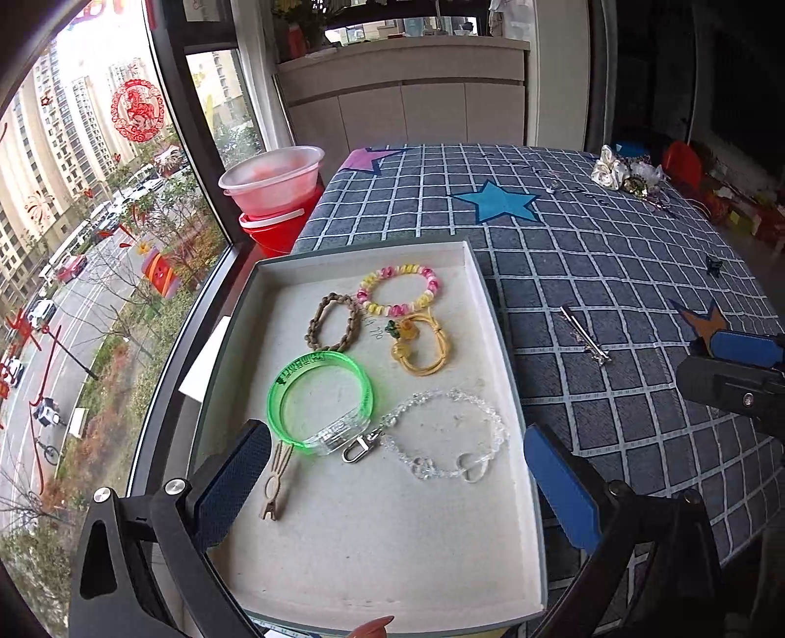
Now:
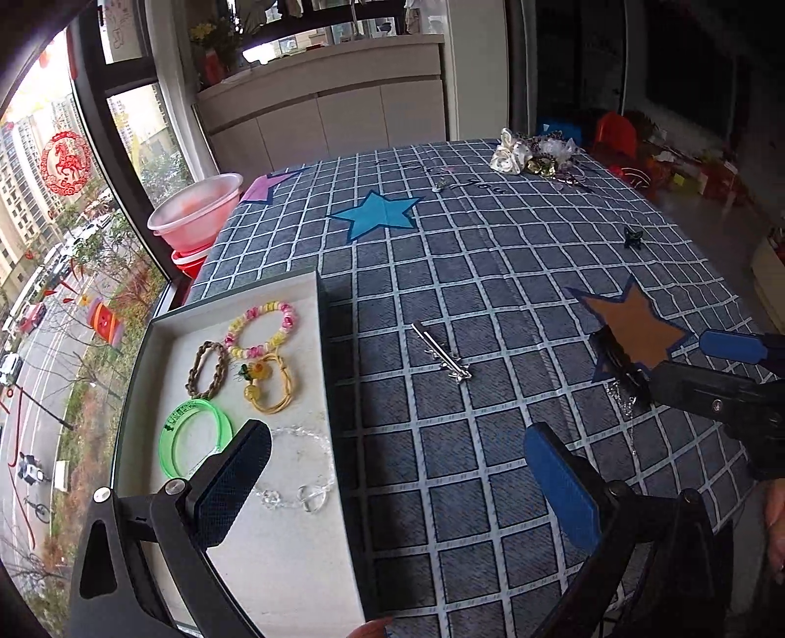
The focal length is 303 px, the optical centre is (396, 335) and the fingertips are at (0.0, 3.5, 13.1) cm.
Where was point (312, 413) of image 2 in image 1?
[470, 379]
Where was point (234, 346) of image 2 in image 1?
[369, 301]
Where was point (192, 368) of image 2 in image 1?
[313, 319]
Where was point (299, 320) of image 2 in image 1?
[442, 287]
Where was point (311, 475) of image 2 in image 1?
[472, 443]
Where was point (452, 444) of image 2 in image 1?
[598, 419]
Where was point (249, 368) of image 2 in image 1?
[397, 325]
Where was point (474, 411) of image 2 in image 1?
[613, 392]
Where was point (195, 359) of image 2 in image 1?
[316, 310]
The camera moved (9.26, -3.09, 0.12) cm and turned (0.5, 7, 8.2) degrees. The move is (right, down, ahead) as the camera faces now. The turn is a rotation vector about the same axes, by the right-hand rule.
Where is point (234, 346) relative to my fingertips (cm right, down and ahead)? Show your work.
In image 1: (369, 301)
Lens distortion: too large to triangulate
Estimated depth ≈ 25.4 cm
Right of the camera ≈ -15.1 cm
Down from the camera ≈ 1.0 cm
Offset = (right, down, depth) − fingertips = (-15.1, 1.0, 25.4) − (0.0, 3.5, 13.1) = (-15.1, -2.5, 12.3) cm
Between the fingers? no
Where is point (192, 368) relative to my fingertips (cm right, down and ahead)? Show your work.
In image 1: (313, 319)
Lens distortion: too large to triangulate
Estimated depth ≈ 24.0 cm
Right of the camera ≈ -19.4 cm
Down from the camera ≈ 3.1 cm
Offset = (right, down, depth) − fingertips = (-19.4, 3.1, 24.0) − (0.0, 3.5, 13.1) = (-19.4, -0.4, 10.9) cm
Between the fingers? no
